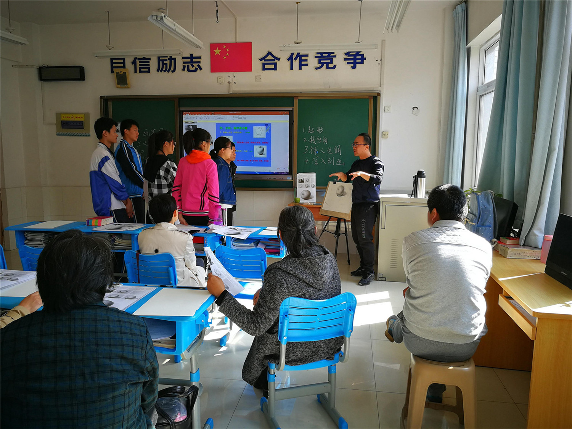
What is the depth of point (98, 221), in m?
4.19
